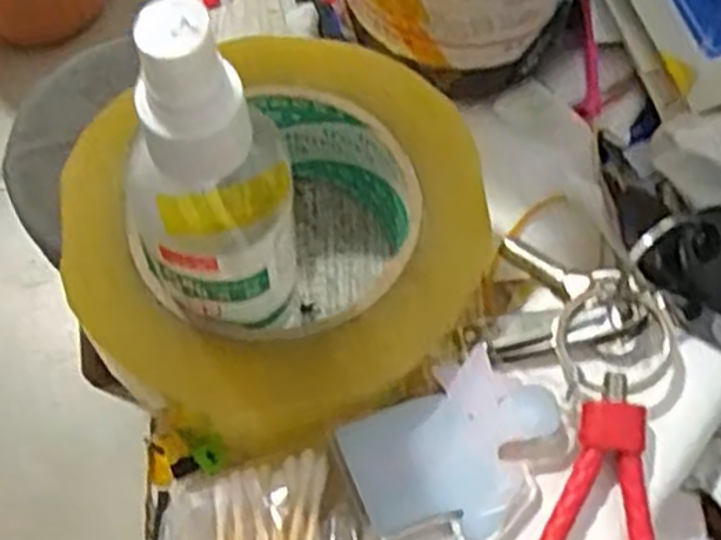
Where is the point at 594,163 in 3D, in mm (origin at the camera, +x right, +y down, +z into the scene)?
(77, -35, 307)

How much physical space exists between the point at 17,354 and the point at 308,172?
879 millimetres

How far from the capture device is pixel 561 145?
0.313 metres

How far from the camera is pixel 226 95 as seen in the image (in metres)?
0.177

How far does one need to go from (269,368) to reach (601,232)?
121 mm

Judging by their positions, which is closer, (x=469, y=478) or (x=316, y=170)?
(x=469, y=478)

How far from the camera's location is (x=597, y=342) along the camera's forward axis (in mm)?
254

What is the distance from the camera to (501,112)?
0.326 m

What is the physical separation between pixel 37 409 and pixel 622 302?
930 mm

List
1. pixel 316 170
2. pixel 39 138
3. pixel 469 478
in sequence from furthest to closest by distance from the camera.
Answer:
pixel 39 138, pixel 316 170, pixel 469 478

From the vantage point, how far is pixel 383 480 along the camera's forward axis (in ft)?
0.794

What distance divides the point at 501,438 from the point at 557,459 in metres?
0.017

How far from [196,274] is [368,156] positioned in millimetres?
87

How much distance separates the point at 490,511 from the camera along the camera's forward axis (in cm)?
23.7

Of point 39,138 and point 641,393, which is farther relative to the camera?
point 39,138

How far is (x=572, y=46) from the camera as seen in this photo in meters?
0.331

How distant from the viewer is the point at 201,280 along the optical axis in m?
0.220

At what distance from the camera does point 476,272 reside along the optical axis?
0.256 metres

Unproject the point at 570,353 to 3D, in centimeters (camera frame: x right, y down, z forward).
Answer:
(5.8, 2.4, 25.4)

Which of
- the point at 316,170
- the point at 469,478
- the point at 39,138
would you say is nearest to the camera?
the point at 469,478

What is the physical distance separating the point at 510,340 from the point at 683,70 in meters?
0.115

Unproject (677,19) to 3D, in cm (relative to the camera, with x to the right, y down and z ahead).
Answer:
(10.4, -8.2, 30.9)
